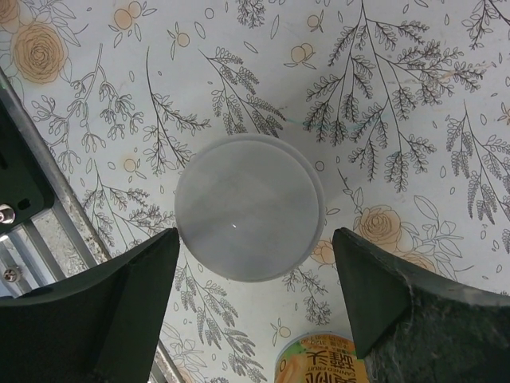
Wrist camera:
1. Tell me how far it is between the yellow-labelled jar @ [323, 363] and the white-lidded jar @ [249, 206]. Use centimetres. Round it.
Around 12 cm
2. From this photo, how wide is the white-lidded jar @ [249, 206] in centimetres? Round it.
Around 6 cm
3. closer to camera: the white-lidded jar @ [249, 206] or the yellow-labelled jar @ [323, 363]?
The white-lidded jar
